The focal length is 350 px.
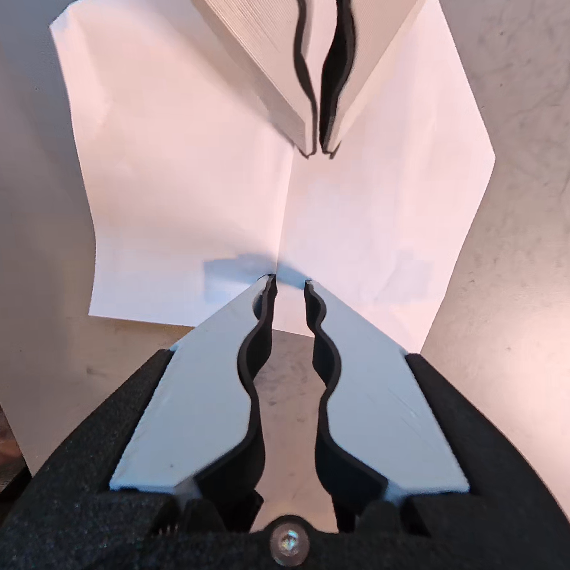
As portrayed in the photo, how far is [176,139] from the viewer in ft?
0.47

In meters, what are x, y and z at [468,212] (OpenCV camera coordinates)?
(0.077, -0.029, 0.149)

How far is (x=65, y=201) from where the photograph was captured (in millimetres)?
148

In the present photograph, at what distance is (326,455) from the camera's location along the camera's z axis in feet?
0.22

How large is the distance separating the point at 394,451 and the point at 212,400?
0.04m

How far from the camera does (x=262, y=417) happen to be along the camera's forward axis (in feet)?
0.55

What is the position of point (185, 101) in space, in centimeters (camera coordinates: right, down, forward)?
(-3.8, -6.8, 14.2)

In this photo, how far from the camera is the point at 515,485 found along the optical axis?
0.06 m

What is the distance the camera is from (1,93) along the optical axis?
141mm

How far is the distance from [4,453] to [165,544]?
0.788ft

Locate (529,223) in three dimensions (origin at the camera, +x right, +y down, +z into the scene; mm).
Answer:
(104, -25, 150)

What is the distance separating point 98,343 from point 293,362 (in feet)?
0.30

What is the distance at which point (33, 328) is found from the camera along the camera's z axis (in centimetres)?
15.9

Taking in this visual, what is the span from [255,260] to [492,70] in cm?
11.5

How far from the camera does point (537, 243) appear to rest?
0.15 metres

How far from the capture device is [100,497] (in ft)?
0.19
